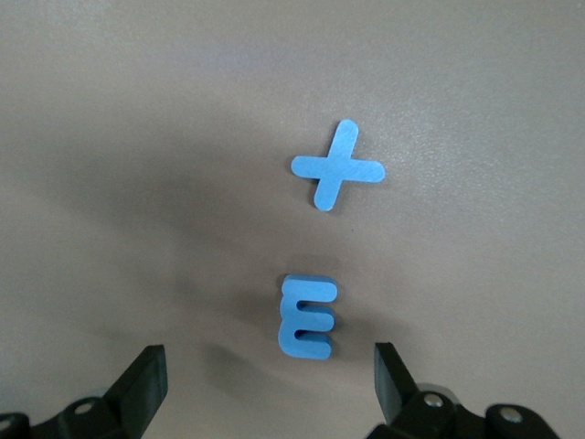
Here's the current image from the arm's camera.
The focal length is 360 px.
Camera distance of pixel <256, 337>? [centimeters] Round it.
around 16cm
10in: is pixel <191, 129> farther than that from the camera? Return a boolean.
false
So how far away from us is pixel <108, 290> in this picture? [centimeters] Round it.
around 16cm
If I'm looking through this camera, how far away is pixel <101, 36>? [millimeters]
around 143mm
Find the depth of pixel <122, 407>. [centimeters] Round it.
around 11cm
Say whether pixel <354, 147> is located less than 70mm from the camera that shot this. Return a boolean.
false
